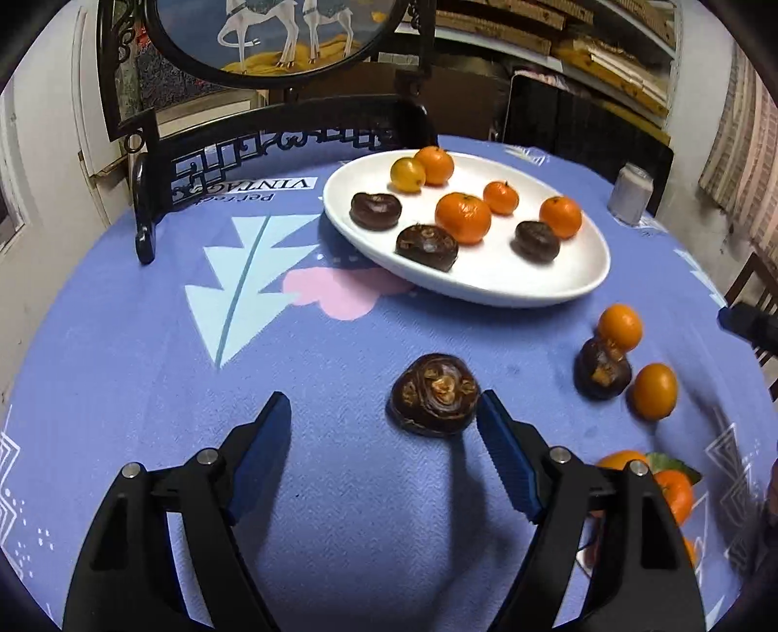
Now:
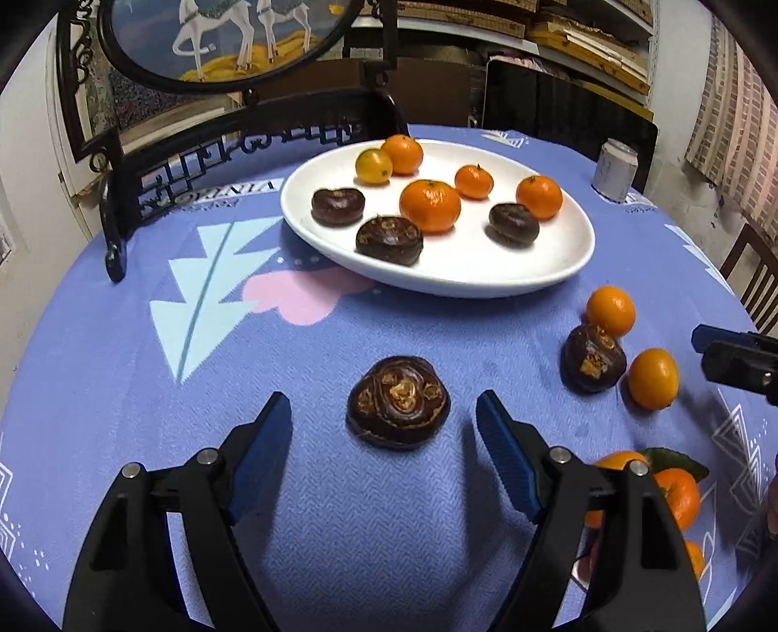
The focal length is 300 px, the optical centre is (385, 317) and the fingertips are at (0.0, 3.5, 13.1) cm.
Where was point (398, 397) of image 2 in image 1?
[439, 390]
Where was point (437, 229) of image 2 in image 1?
[468, 240]
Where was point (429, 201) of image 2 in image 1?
[463, 214]
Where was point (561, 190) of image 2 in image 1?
[581, 212]
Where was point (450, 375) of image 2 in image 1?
[479, 375]
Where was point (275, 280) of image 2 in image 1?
[315, 276]
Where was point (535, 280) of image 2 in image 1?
[554, 294]
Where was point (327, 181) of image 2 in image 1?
[364, 184]
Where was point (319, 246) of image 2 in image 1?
[362, 246]
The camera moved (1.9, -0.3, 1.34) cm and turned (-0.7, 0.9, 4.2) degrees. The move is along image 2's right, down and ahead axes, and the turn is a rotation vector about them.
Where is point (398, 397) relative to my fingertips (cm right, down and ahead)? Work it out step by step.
In image 1: (439, 390)
Lens distortion: small
Without the rotation = (439, 390) rotated by (0.7, -0.9, -4.2) degrees = (439, 382)
Shift in x = 439 - 398 = 41 px
Pixels from centre = 439 - 385 = 54 px
Depth = (focal length · move right - pixels from centre · move ahead) / shift = (300 · 1.9 - 54 · 1.34) / 41 = (570 - 72.36) / 41 = 497.64 / 41 = 12.1 cm
Right of the camera = (x - centre x) · depth / focal length = (398 - 385) · 12.1 / 300 = 0.5 cm
Down from the camera = (y - centre y) · depth / focal length = (397 - 317) · 12.1 / 300 = 3.2 cm
From the fingertips = (right, down, depth) - fingertips = (0.5, 3.2, 12.1) - (0.0, 3.5, 13.1) = (0.5, -0.3, -1.0) cm
Between the fingers? yes
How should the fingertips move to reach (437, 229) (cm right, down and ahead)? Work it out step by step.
In image 1: (468, 240)
Lens distortion: too large to triangulate
Estimated depth ≈ 20.5 cm
Right of the camera ≈ 3.7 cm
Down from the camera ≈ -6.3 cm
From the fingertips = (right, down, depth) - fingertips = (3.7, -6.3, 20.5) - (0.0, 3.5, 13.1) = (3.7, -9.8, 7.4) cm
Between the fingers? no
